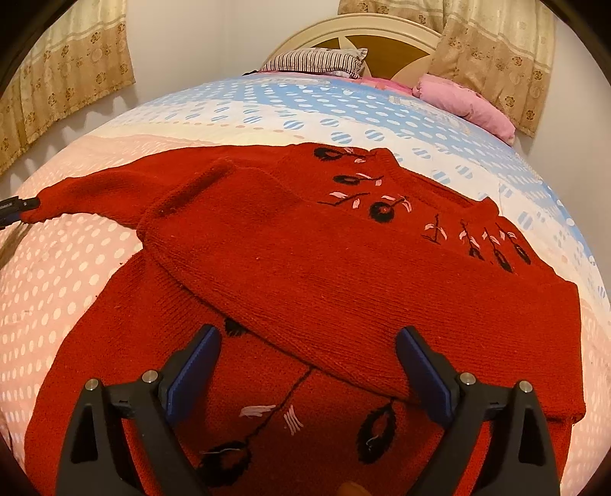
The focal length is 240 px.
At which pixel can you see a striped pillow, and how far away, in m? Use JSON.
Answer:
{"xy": [316, 61], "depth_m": 1.026}

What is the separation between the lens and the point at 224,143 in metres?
0.260

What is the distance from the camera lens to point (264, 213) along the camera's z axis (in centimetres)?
15.2

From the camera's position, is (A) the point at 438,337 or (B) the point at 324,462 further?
(A) the point at 438,337

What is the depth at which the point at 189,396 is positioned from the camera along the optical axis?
0.068 metres

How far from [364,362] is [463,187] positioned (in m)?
0.271

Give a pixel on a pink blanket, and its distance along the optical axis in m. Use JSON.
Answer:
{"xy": [465, 102], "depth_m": 0.708}

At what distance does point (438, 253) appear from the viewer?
0.502ft

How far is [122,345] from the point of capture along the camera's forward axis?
8.6cm

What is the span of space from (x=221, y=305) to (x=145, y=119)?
588 mm

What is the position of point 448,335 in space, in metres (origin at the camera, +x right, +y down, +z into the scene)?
(0.079, 0.040, 0.110)

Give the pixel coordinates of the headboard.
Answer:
(382, 34)

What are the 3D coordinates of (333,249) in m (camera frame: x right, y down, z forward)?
(0.016, -0.008, 0.143)

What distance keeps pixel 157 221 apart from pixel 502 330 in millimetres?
244

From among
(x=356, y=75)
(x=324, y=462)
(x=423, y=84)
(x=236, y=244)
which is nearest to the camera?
(x=324, y=462)

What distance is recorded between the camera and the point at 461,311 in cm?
12.1

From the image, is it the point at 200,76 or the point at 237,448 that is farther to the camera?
the point at 200,76

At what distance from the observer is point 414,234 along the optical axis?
0.165 metres

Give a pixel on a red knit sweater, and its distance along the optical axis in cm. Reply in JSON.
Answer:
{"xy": [305, 260], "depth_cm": 13.4}

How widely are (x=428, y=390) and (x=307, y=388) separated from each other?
49 millimetres

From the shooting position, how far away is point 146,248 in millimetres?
125
